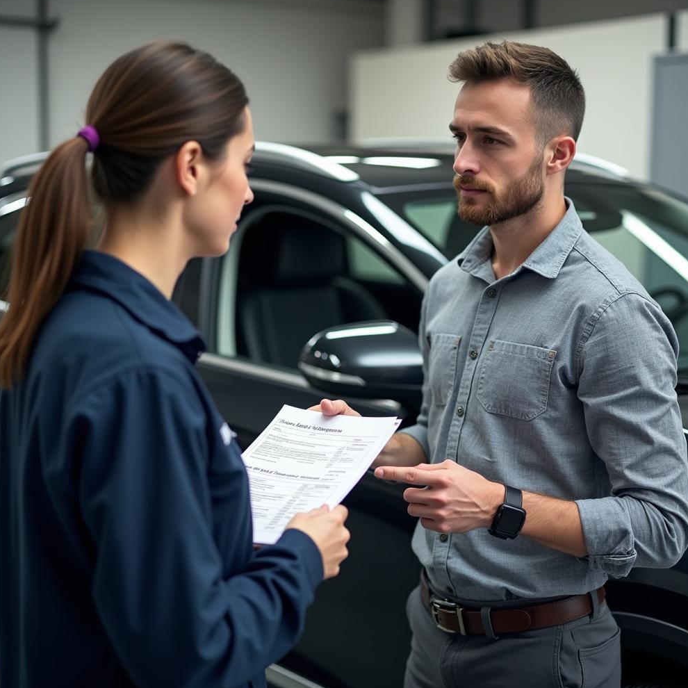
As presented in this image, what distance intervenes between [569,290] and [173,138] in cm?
69

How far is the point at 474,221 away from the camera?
1.61 meters

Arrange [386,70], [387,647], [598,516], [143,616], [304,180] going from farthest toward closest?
[386,70] > [304,180] > [387,647] > [598,516] > [143,616]

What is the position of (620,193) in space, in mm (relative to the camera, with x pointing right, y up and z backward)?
(734, 399, -2638)

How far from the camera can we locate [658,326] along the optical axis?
1.45m

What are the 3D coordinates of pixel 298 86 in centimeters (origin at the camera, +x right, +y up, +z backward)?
(-49, 277, -1068)

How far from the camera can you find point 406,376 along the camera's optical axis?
1990mm

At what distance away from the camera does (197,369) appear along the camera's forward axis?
2538 mm

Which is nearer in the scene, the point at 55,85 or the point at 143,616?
the point at 143,616

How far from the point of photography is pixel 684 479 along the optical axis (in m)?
1.46

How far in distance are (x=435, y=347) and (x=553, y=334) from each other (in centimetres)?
29

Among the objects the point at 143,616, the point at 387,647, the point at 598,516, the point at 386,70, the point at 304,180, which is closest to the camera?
the point at 143,616

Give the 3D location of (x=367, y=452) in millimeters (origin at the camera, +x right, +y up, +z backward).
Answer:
(32, -150, -1367)

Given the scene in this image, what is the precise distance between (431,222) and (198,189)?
1297mm

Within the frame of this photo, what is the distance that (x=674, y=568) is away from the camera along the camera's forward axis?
64.7 inches

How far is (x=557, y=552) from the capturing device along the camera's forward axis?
156 centimetres

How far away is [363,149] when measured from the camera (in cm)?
284

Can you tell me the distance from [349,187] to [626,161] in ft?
16.8

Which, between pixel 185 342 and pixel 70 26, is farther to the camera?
pixel 70 26

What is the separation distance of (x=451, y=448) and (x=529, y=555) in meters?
0.21

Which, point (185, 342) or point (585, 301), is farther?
point (585, 301)

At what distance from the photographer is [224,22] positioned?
10160 mm

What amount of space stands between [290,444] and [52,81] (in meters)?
8.71
